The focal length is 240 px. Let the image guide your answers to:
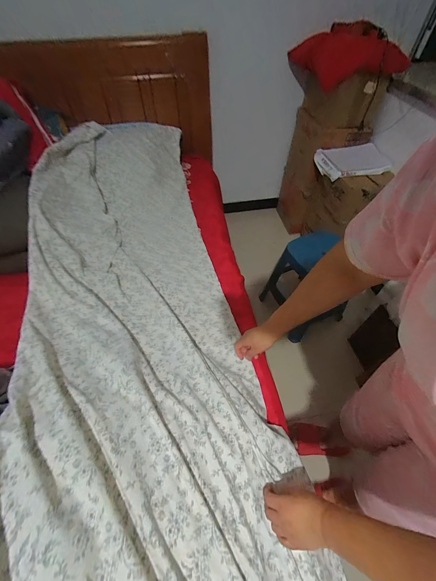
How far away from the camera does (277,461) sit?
544 millimetres

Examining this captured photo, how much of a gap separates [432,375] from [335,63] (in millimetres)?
1423

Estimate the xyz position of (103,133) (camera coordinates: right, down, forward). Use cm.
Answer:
(-56.6, -77.6, 120.3)

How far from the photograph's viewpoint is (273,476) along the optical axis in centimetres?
52.1

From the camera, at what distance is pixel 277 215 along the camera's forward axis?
201.2cm

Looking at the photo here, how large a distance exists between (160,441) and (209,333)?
0.366 meters

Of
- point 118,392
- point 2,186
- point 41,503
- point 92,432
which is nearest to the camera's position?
point 41,503

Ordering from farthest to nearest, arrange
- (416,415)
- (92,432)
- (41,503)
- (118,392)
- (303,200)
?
1. (303,200)
2. (118,392)
3. (92,432)
4. (416,415)
5. (41,503)

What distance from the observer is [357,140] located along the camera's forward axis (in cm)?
129.9

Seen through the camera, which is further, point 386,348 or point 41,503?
point 386,348

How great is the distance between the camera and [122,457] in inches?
18.37

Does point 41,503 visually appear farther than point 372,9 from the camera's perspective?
No

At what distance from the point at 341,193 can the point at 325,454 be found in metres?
1.212

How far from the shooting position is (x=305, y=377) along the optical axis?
123.7 cm

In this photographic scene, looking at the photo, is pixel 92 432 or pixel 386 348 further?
pixel 386 348

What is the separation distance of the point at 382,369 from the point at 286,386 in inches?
27.86

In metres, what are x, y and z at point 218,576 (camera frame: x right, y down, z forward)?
(0.001, 0.473, 0.401)

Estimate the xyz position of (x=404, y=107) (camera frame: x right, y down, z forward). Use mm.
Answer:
(892, -876, 1161)

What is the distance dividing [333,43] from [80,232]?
1403mm

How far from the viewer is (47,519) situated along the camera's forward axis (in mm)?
362

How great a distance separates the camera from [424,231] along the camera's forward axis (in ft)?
0.792

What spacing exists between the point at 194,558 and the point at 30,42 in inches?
71.55

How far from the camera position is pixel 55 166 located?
1038mm
